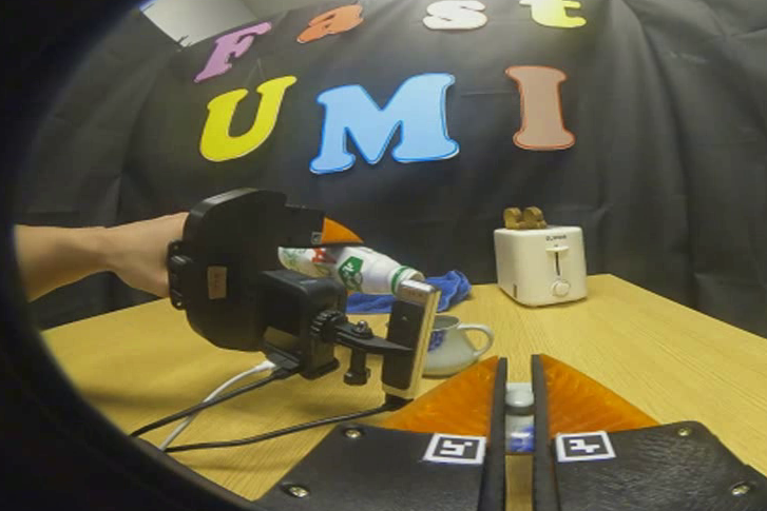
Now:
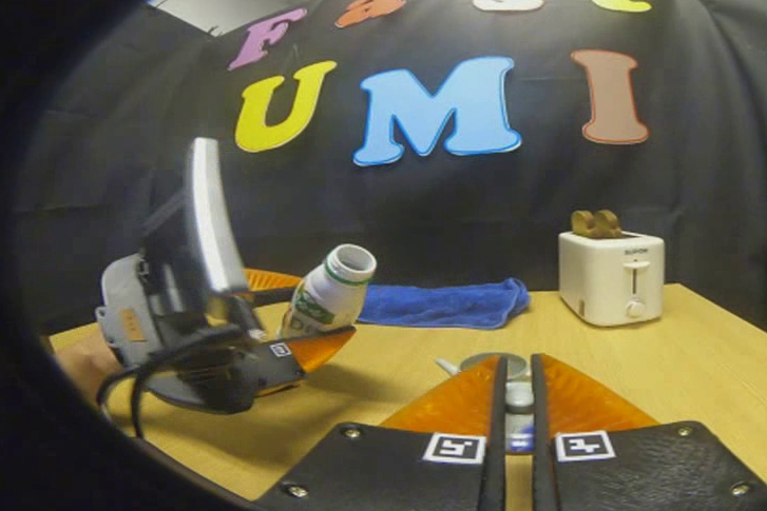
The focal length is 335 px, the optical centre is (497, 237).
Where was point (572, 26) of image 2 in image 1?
[511, 43]
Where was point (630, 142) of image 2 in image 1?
[557, 148]
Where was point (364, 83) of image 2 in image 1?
[320, 97]
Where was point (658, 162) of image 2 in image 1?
[584, 165]
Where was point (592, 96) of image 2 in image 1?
[523, 108]
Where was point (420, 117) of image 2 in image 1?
[370, 129]
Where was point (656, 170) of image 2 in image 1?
[582, 172]
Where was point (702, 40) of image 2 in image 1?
[630, 50]
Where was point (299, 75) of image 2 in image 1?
[261, 88]
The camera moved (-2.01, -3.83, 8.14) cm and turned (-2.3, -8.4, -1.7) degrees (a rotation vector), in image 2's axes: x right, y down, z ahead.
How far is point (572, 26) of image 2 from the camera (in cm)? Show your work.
Same point in image 1: (511, 43)
Lens distortion: too large to triangulate
Depth by eye ≈ 68.3 cm
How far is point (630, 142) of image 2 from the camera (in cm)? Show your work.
Same point in image 1: (557, 148)
Lens distortion: too large to triangulate
Depth by eye ≈ 67.1 cm
